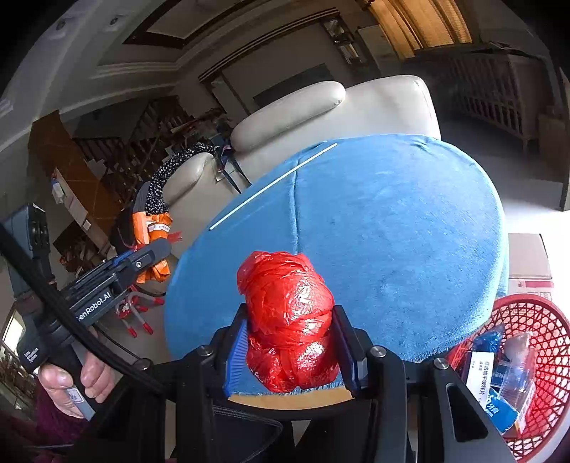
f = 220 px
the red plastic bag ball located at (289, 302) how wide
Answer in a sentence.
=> Measured across, the red plastic bag ball located at (289, 302) comes to 41 millimetres.
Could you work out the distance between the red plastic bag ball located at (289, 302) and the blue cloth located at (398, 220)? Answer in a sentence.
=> The 3D distance between the red plastic bag ball located at (289, 302) and the blue cloth located at (398, 220) comes to 297 millimetres.
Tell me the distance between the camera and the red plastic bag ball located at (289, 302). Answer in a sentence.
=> The photo places the red plastic bag ball located at (289, 302) at a depth of 100 millimetres.
